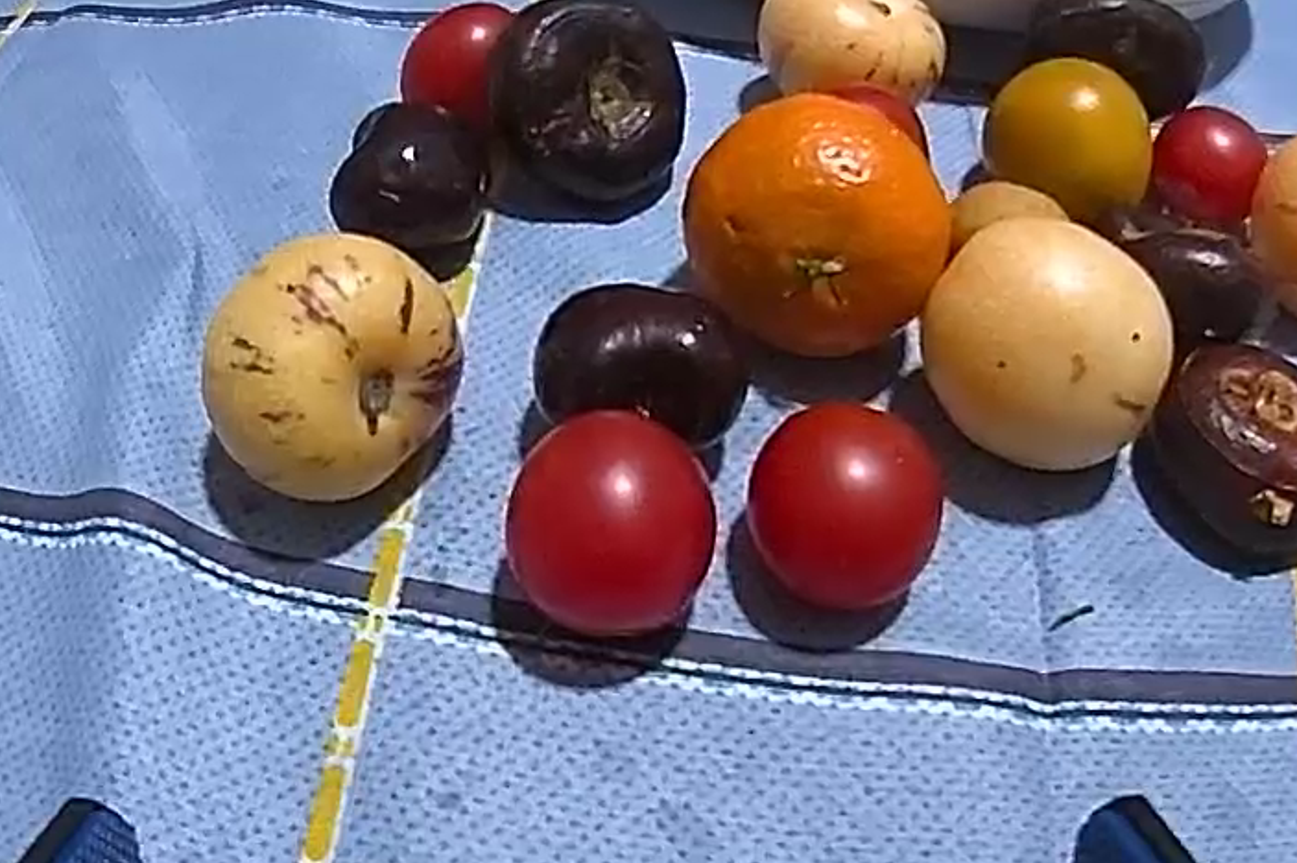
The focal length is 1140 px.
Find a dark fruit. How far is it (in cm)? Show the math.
Position in the image: (615, 351)
Edge pixels: (539, 341), (748, 378)
Size in pixels = √((748 − 539)² + (378 − 341)²) = 212 px
Actual size ≈ 3.3 cm
Distance = focal length × actual size ÷ size in pixels = 1140 × 3.3 ÷ 212 = 17.7 cm
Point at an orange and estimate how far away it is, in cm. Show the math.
Position in the image: (809, 216)
Edge pixels: (720, 137), (916, 313)
Size in pixels = √((916 − 720)² + (313 − 137)²) = 263 px
Actual size ≈ 4.4 cm
Distance = focal length × actual size ÷ size in pixels = 1140 × 4.4 ÷ 263 = 19.1 cm
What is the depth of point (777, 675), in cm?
16.6
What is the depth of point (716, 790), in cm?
15.5
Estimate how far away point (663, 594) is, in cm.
15.5
